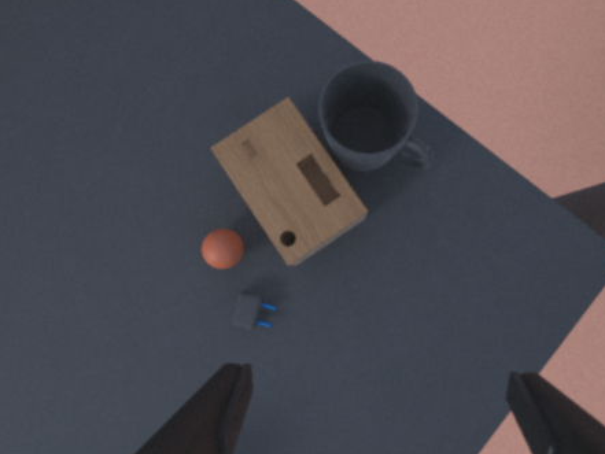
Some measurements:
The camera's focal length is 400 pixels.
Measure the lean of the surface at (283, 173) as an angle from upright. ~90 degrees
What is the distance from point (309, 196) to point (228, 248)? ~0.11 metres
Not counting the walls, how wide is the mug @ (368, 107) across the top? ~0.09 metres
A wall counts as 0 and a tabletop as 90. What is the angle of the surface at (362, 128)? ~90 degrees
